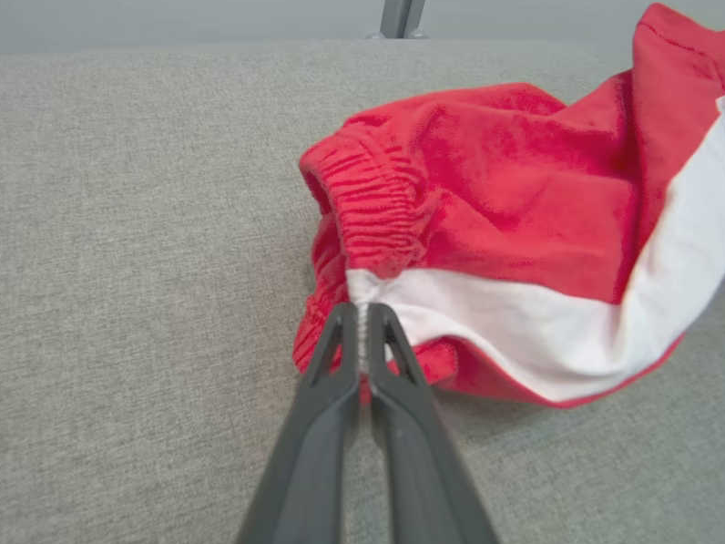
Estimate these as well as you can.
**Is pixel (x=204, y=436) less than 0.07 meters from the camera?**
no

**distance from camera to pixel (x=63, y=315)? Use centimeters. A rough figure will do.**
16 centimeters

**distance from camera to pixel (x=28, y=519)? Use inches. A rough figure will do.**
5 inches

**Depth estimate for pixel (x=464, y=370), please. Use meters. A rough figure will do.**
0.13 meters

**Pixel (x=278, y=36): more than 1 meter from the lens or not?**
no

